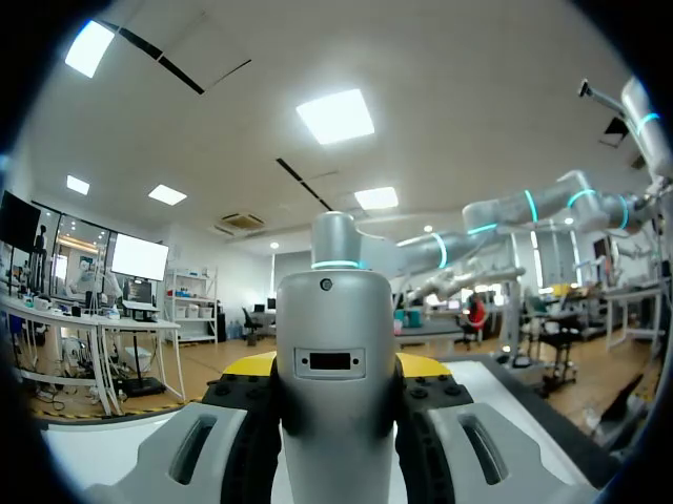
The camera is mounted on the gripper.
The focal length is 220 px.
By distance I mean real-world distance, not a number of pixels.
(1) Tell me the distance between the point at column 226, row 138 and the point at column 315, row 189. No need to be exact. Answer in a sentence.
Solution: The distance separating the point at column 226, row 138 and the point at column 315, row 189 is roughly 5 feet.
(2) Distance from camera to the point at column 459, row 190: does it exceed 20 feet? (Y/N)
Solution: N
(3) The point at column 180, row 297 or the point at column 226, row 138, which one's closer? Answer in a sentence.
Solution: Of the two, the point at column 226, row 138 and the point at column 180, row 297, the one nearest the camera is the point at column 226, row 138.
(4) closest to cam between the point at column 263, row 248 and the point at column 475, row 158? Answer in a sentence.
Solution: Looking at the point at column 263, row 248 and the point at column 475, row 158, the camera sits closer to the point at column 475, row 158.
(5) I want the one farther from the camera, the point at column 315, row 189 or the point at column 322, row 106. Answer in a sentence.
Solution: Comparing how far the point at column 315, row 189 and the point at column 322, row 106 are from the camera, the farther is the point at column 315, row 189.
